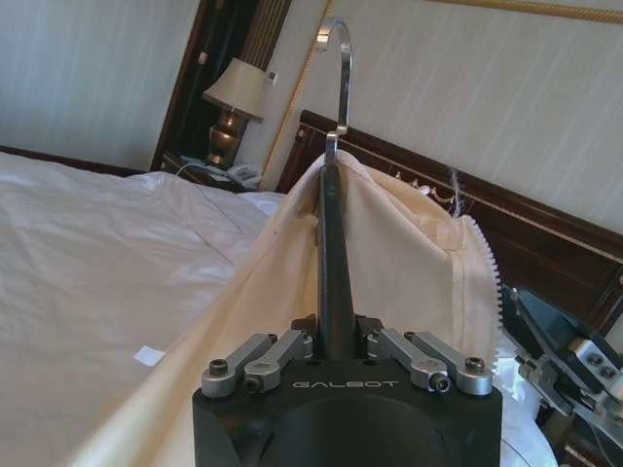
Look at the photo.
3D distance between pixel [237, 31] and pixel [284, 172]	174 centimetres
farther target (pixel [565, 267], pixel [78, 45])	pixel [78, 45]
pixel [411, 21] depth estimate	212 centimetres
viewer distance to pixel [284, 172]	258 centimetres
